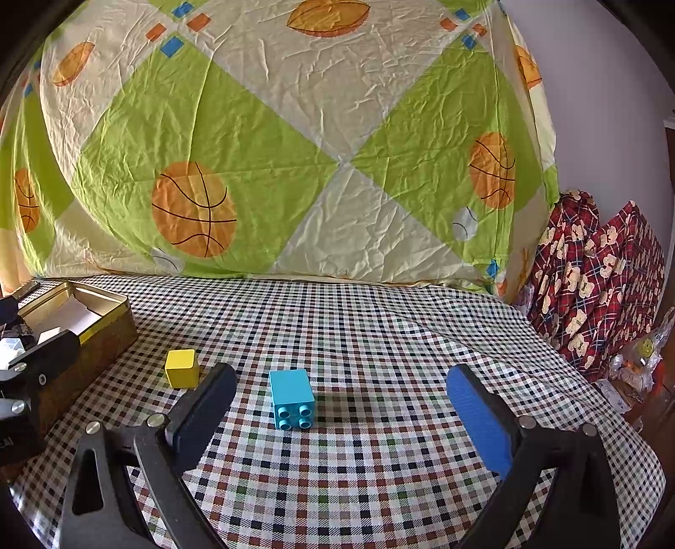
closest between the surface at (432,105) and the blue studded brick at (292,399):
the blue studded brick at (292,399)
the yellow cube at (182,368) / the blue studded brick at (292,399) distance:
0.106m
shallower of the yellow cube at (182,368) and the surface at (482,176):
the yellow cube at (182,368)
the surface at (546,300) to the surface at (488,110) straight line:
0.457m
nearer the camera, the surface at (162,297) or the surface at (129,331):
the surface at (129,331)
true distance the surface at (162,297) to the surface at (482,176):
0.609m
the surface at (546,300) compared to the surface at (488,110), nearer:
the surface at (488,110)
